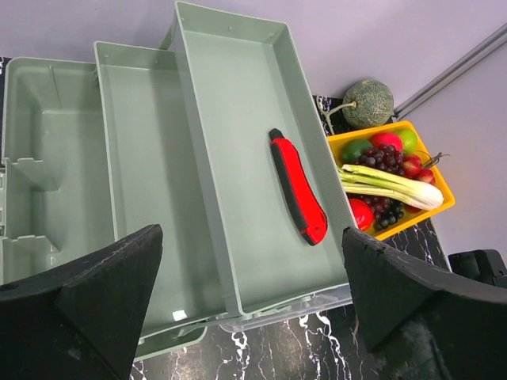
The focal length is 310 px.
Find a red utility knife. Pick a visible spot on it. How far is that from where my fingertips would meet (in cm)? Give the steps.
Where the fingertips would meet: pixel (250, 233), depth: about 14.9 cm
Red utility knife: pixel (306, 213), depth: about 36.3 cm
Forward = object depth - fingertip depth = 36.3 - 14.9 = 21.4 cm
Right of the fingertips: about 6.3 cm
Down from the fingertips: about 0.5 cm
Straight-line distance = sqrt(forward^2 + right^2 + down^2) = sqrt(21.4^2 + 6.3^2 + 0.5^2) = 22.3 cm
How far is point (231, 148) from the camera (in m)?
0.378
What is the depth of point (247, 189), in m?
0.365
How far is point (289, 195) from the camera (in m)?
0.375
